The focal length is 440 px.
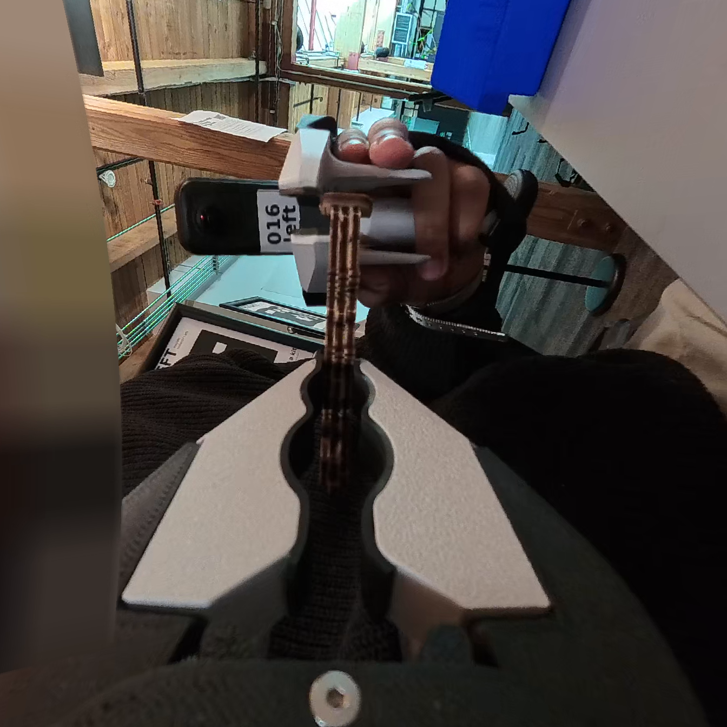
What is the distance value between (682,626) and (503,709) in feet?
0.41

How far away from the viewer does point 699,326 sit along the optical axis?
0.25m

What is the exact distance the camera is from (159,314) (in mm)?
4101

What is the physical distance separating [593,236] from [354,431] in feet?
6.47

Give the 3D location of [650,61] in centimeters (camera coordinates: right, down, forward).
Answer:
(12.6, -13.1, 21.5)

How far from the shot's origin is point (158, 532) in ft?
0.23

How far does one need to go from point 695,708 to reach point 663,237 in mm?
152

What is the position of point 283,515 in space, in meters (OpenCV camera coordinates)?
(-0.015, 0.028, 0.075)

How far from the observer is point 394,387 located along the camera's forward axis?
115 millimetres

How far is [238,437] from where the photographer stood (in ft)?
0.31

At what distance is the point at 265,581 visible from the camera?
6.4 cm

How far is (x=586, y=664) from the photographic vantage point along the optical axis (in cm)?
5.5

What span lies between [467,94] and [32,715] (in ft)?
1.72

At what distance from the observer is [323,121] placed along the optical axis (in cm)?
21.0

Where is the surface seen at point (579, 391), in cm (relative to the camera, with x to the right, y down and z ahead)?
(9.6, 1.5, 20.2)

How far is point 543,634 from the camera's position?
59 mm
